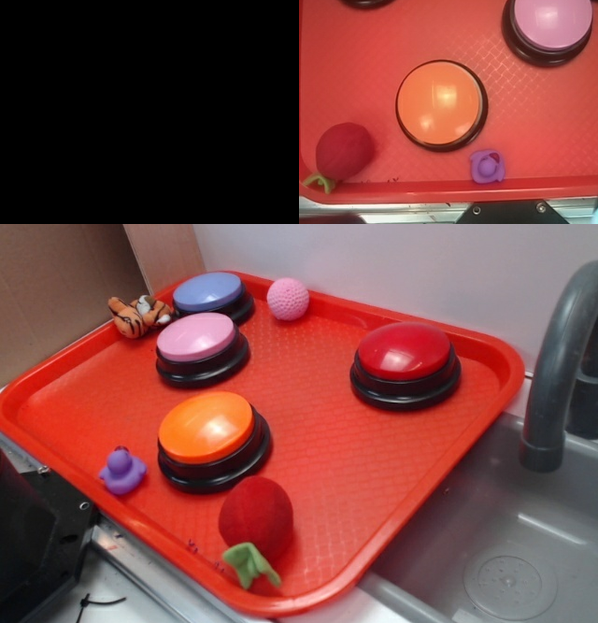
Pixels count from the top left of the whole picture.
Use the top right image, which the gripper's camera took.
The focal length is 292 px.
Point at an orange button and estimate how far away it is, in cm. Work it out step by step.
Position in the image: (440, 104)
Edges: (395, 105), (487, 105)
Apparent size = 487 − 395 = 92 px
Actual size ≈ 8.1 cm
Distance from the camera = focal length × actual size ÷ apparent size = 292 × 8.1 ÷ 92 = 25.7 cm
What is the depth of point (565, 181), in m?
0.279
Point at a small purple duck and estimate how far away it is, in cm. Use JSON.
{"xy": [485, 166], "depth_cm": 26.6}
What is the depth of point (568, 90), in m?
0.290
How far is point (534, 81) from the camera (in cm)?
29.0
